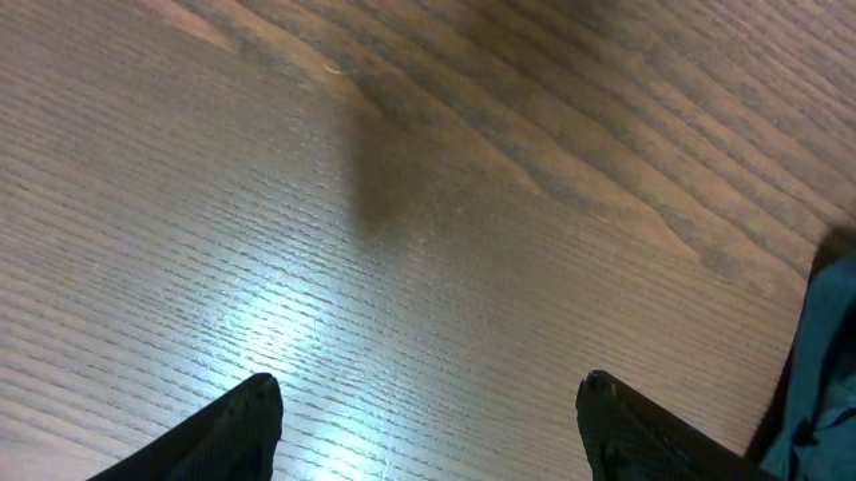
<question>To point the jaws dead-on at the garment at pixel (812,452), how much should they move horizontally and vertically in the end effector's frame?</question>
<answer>20.4 centimetres right and 13.0 centimetres down</answer>
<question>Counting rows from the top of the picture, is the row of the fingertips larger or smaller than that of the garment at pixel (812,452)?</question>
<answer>smaller</answer>
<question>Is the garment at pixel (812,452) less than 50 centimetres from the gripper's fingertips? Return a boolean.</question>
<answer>true</answer>
